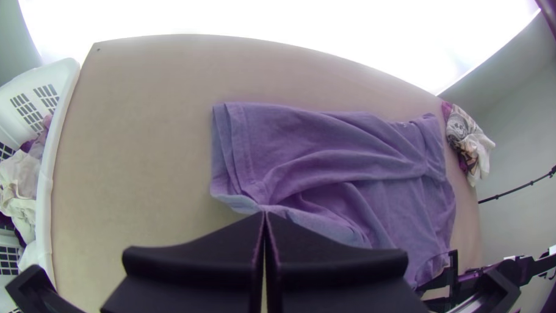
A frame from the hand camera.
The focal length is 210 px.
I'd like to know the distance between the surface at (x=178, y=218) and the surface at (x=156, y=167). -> My estimate is 6.8 cm.
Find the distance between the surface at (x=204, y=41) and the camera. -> I'd estimate 32.3 cm.
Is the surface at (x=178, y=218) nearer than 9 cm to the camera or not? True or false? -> False
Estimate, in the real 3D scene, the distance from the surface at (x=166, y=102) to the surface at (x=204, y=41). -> Roughly 14.8 cm in a straight line.
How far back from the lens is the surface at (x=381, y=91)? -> Around 45.6 cm.
